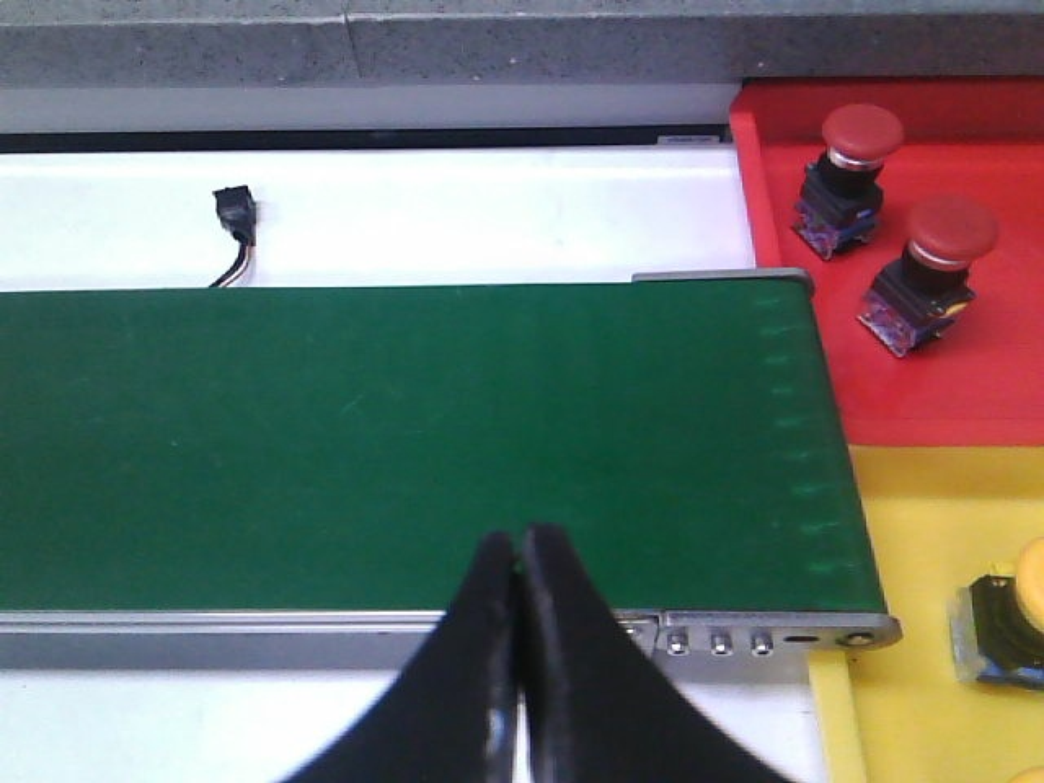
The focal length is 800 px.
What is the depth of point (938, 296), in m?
0.374
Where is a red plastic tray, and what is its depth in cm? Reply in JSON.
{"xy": [969, 390], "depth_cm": 39.2}
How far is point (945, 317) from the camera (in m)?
0.379
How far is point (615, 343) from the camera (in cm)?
33.9
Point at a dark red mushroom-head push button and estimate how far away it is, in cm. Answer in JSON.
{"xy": [839, 204], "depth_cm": 41.8}
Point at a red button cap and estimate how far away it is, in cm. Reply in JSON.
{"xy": [865, 131], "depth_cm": 39.1}
